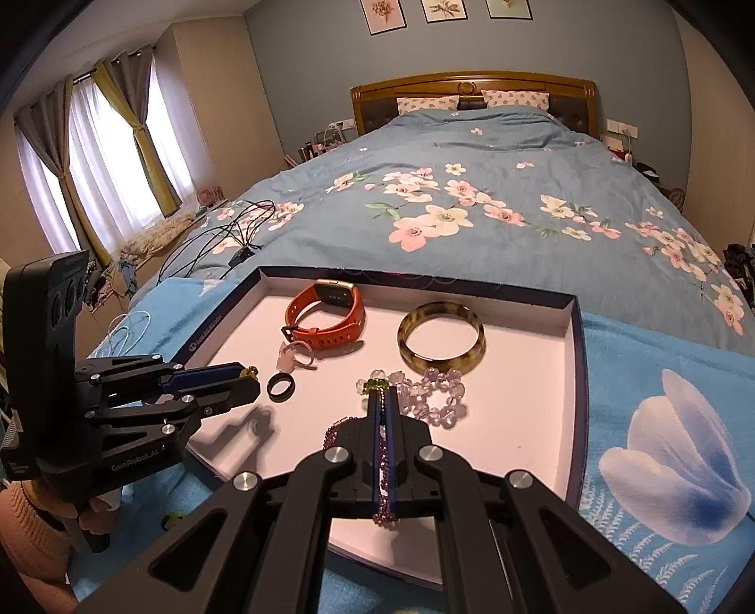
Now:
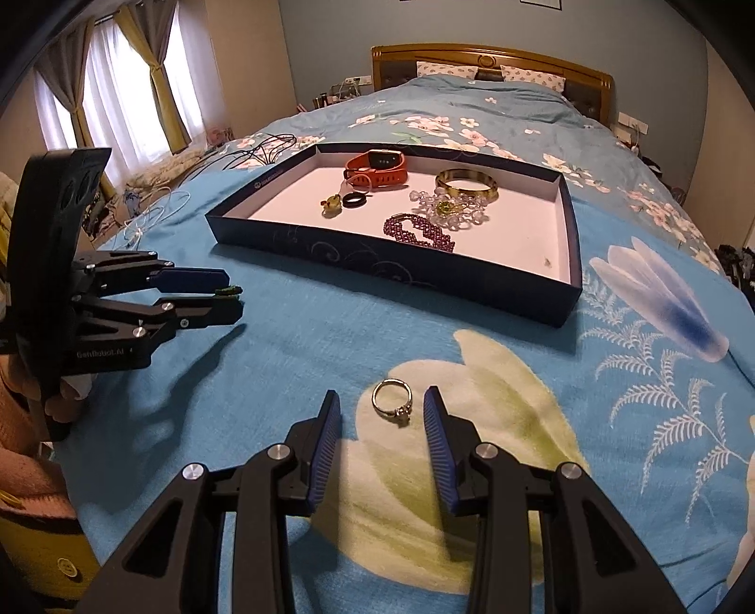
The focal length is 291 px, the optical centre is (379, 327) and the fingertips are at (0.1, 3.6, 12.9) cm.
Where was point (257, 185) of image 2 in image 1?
[193, 347]
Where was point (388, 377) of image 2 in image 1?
out of view
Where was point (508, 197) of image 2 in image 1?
[500, 343]
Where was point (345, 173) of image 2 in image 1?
[284, 329]
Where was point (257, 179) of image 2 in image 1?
[193, 336]
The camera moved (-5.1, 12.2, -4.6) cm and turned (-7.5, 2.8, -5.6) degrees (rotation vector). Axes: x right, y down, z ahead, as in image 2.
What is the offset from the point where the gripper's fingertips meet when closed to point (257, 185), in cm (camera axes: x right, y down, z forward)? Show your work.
Same point in image 1: (193, 347)
Lens distortion: too large to triangulate
Depth by eye: about 26.3 cm
Right of the camera: about -12.9 cm
Down from the camera: about -15.1 cm
From the fingertips = (right, down, depth) - fingertips = (-12.9, -15.1, 26.3) - (0.1, 3.6, 12.9) = (-13.0, -18.7, 13.4) cm
Between the fingers? no
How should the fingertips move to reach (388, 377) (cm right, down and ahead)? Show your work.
Same point in image 1: out of view, so can't triangulate
Depth by eye: about 13.7 cm
Right of the camera = (x - centre x) * depth / focal length = (388 - 379) * 13.7 / 291 = 0.4 cm
Down from the camera = (y - centre y) * depth / focal length = (377 - 327) * 13.7 / 291 = 2.4 cm
From the fingertips = (right, down, depth) - fingertips = (0.4, 2.4, 13.7) - (0.1, 3.6, 12.9) = (0.3, -1.2, 0.8) cm
Between the fingers? maybe
